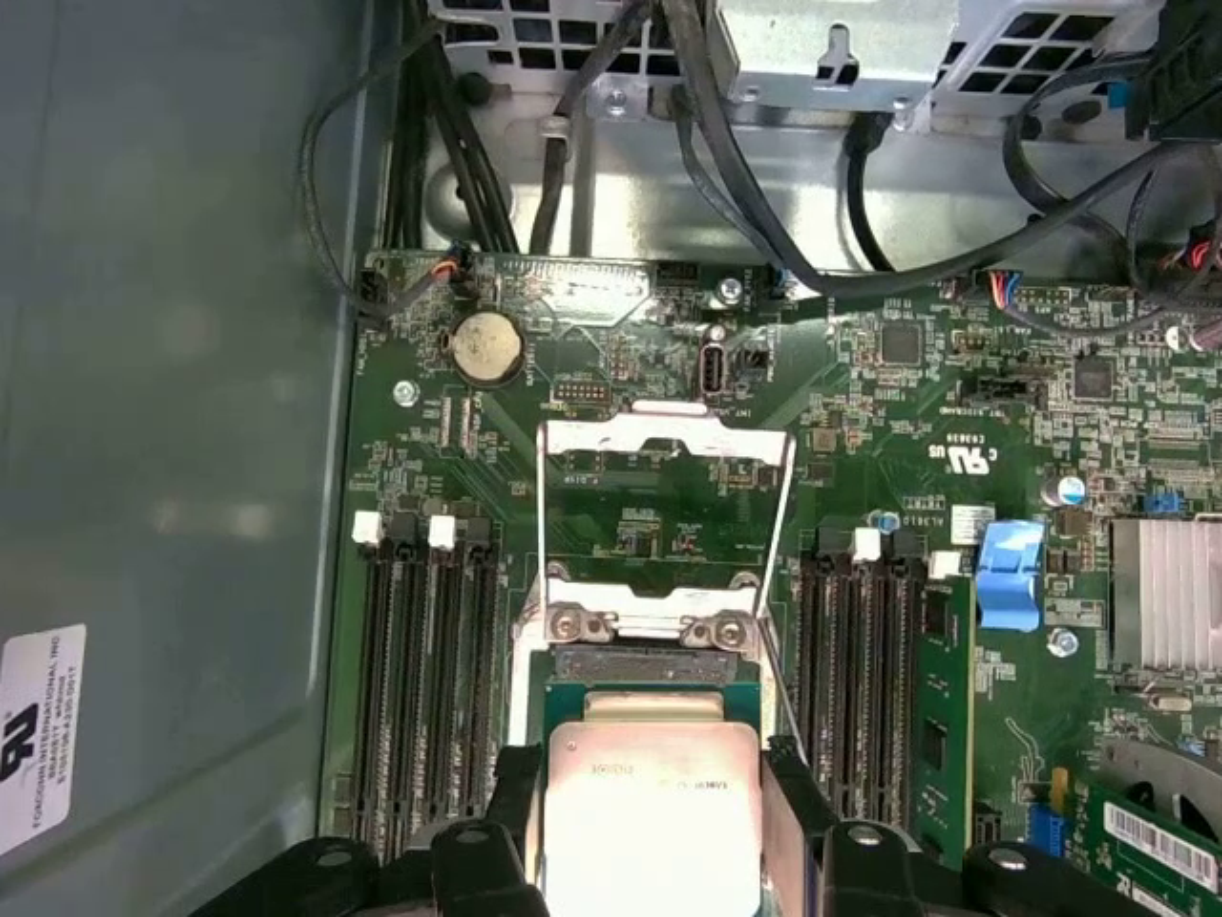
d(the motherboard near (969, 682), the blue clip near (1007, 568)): 0.048 meters.
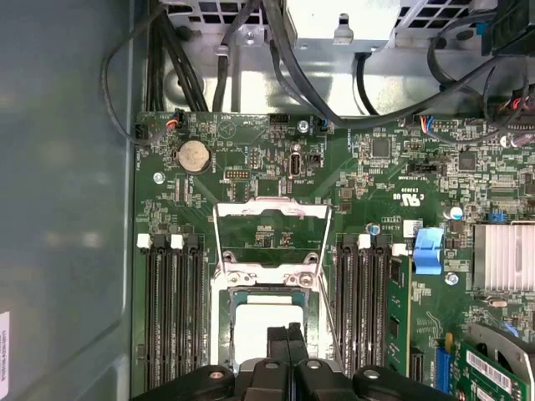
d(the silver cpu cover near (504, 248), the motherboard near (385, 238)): 0.080 meters.
